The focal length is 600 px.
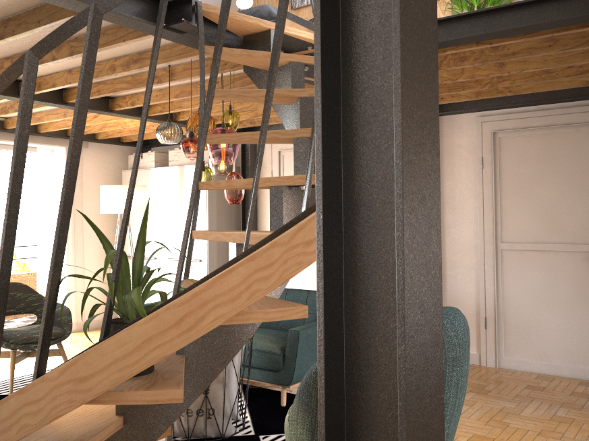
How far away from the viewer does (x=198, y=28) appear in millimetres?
2929

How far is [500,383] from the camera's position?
16.4 feet

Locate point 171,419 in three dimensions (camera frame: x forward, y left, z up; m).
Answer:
(2.27, 0.46, -0.75)

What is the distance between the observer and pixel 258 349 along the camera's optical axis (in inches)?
177

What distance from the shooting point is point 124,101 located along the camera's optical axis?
5.31m

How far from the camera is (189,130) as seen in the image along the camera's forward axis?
4.20 meters

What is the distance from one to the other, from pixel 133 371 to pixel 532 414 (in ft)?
11.1

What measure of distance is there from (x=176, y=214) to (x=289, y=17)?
3.79 meters

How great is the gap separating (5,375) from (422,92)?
218 inches

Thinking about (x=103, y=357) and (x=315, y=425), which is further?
(x=315, y=425)

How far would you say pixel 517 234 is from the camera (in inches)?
212

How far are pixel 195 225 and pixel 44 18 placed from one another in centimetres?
133

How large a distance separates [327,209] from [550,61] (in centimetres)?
368

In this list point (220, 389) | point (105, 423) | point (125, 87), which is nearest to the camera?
point (105, 423)

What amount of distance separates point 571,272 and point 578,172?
86cm

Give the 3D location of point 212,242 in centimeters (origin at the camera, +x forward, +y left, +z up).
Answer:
(686, 94, -25)

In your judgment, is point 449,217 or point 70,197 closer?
point 70,197

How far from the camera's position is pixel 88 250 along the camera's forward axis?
7505 millimetres

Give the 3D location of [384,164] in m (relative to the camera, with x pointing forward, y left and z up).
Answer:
(0.86, -0.13, 0.08)

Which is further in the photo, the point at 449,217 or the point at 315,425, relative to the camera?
the point at 449,217

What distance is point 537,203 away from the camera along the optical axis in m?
5.28

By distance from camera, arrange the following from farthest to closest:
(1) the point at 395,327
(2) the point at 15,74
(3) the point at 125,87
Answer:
(3) the point at 125,87 → (2) the point at 15,74 → (1) the point at 395,327

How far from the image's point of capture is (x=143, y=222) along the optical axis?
77.8 inches
